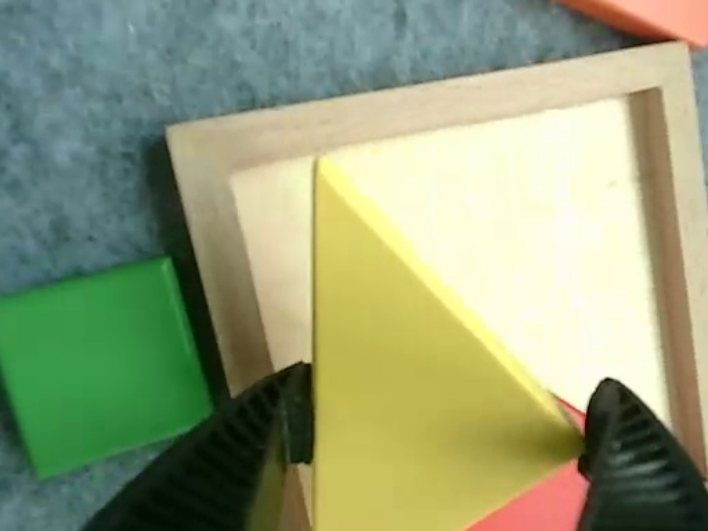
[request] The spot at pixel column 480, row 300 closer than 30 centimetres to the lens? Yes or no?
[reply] yes
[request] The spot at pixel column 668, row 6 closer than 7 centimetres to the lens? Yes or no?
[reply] no
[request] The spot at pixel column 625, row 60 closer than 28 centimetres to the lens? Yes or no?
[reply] yes
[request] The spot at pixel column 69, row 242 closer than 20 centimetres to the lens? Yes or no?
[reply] yes
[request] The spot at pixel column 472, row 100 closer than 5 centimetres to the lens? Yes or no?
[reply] no
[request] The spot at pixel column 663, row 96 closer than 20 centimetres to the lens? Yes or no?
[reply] yes
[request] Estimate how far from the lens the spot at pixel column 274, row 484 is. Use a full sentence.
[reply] The spot at pixel column 274, row 484 lies at roughly 10 centimetres from the camera.
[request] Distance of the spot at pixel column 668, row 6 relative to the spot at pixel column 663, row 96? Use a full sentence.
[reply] The real-world distance between the spot at pixel column 663, row 96 and the spot at pixel column 668, row 6 is approximately 2 centimetres.
